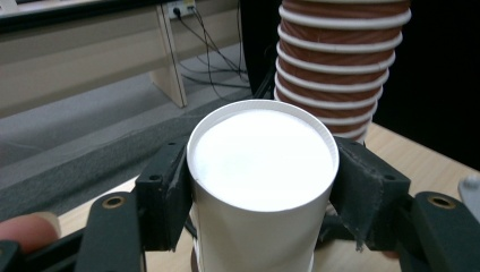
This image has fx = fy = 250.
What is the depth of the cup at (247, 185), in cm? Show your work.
Real size ≈ 4.5 cm
Endpoints: (193, 185), (331, 185)
Size in the image = 331 − 193 = 138 px
Distance = focal length × real size ÷ size in the image = 250 × 4.5 ÷ 138 = 8.2 cm
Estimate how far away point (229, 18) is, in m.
1.554
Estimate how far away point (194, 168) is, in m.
0.085
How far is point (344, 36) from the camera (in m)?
0.153
